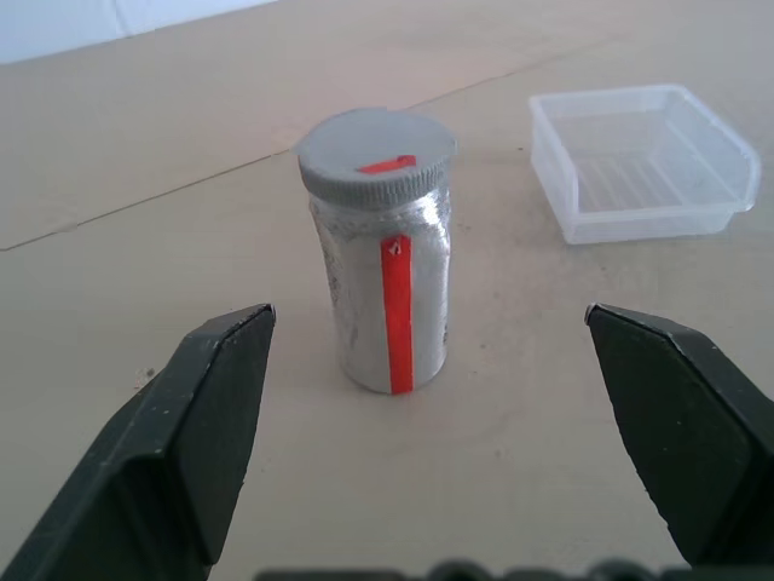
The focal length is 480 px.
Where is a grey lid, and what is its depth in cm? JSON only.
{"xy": [356, 139], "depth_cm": 15.1}
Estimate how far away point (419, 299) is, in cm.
17.0
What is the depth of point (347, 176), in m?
0.138
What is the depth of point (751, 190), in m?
0.236
